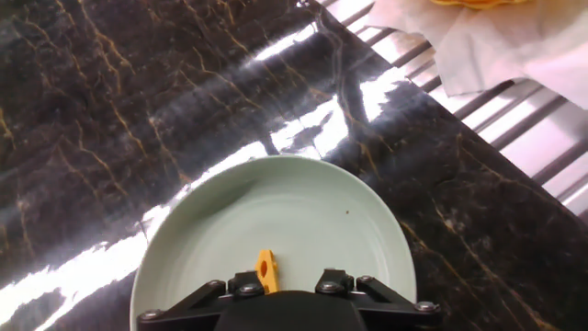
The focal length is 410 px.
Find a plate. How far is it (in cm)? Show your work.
Position in the image: (287, 205)
Edge pixels: (147, 248), (398, 223)
Span in pixels = √((398 − 147)² + (248 − 223)²) = 252 px
Physical span ≈ 18.7 cm
Depth = focal length × physical span / span in pixels = 410 × 18.7 / 252 = 30.4 cm
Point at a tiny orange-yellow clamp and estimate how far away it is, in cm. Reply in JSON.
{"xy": [266, 266], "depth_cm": 31.1}
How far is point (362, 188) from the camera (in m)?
0.304
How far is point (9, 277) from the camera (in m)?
0.363
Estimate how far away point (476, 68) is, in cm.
36.6
